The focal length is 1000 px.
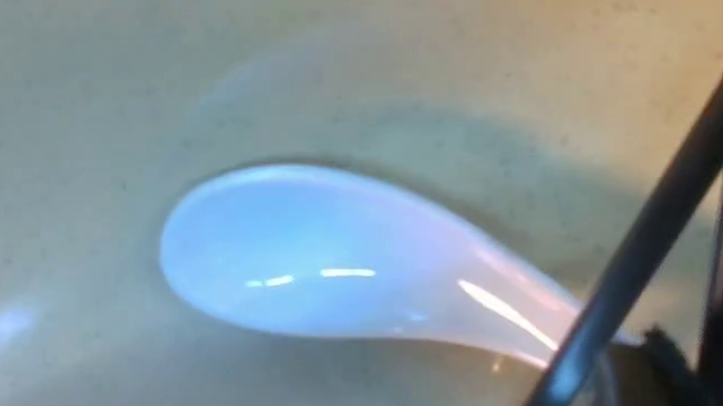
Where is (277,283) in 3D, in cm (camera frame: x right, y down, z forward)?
(-1.6, 1.5, 19.2)

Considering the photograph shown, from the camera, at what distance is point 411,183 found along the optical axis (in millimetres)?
184

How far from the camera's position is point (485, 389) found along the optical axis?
8.05 inches

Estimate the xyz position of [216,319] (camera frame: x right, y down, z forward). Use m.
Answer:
(-0.028, 0.022, 0.195)

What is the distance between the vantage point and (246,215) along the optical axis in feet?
0.60

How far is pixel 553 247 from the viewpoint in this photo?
18.9 cm

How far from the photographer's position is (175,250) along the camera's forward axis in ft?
0.61

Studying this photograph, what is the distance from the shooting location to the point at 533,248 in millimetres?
190

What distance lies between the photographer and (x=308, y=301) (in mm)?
194

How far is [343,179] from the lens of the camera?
0.18 meters

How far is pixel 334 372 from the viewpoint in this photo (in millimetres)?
203

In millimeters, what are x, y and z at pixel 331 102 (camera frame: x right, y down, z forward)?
(-5, -17, 171)

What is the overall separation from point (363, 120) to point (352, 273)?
0.104ft
